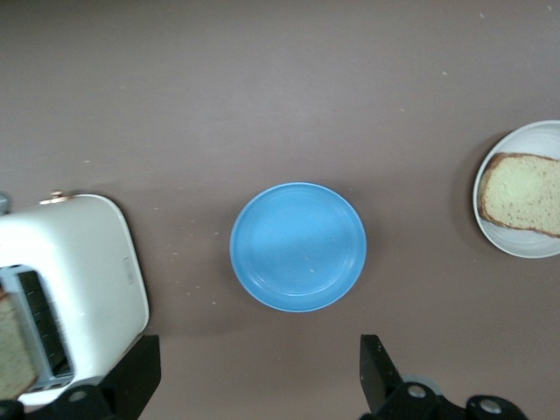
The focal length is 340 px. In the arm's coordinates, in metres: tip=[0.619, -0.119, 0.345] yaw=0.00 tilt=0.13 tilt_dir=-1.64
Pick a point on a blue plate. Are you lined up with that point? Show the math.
Blue plate: pixel (298, 247)
Spot straight below the gripper: (277, 205)
Offset right in the picture ≈ 0.030 m
Offset up in the picture ≈ -0.066 m
Picture right, in the arm's axes = (cos(yaw), sin(yaw)) = (cos(0.00), sin(0.00)) = (1.000, 0.000)
Picture up, in the arm's axes = (-sin(yaw), cos(yaw)) = (0.000, 1.000)
Move = offset right · picture right + offset up · picture up = 0.030 · (1.000, 0.000) + (-0.066) · (0.000, 1.000) = (0.030, -0.066) m
Target = tip + move = (0.619, -0.119) + (0.030, -0.066) = (0.649, -0.185) m
Length of the move = √(0.030² + (-0.066)²) = 0.072 m
Lined up (within 0.02 m)? 0.072 ≥ 0.02, so no
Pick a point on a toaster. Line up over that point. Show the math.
Toaster: pixel (71, 276)
Spot straight below the gripper: (277, 205)
Offset right in the picture ≈ -0.225 m
Offset up in the picture ≈ -0.046 m
Picture right, in the arm's axes = (cos(yaw), sin(yaw)) = (cos(0.00), sin(0.00)) = (1.000, 0.000)
Picture up, in the arm's axes = (-sin(yaw), cos(yaw)) = (0.000, 1.000)
Move = offset right · picture right + offset up · picture up = -0.225 · (1.000, 0.000) + (-0.046) · (0.000, 1.000) = (-0.225, -0.046) m
Target = tip + move = (0.619, -0.119) + (-0.225, -0.046) = (0.394, -0.165) m
Length of the move = √((-0.225)² + (-0.046)²) = 0.230 m
Already lined up (within 0.02 m)? 0.230 ≥ 0.02, so no
